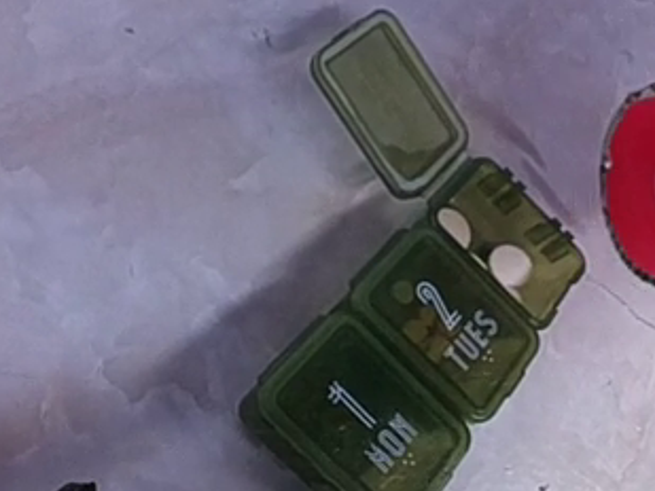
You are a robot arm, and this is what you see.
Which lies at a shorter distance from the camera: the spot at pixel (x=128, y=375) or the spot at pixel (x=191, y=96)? The spot at pixel (x=128, y=375)
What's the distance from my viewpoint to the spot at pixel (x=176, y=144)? ~173 mm
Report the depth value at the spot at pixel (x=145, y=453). ~149 mm
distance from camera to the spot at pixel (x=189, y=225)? ~169 mm
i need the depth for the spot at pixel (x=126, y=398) ~151 mm
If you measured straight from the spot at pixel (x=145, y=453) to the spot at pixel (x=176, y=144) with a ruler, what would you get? ~71 mm
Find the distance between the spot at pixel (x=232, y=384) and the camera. ~161 mm
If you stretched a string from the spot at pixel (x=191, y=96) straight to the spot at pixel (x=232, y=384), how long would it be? ~70 mm
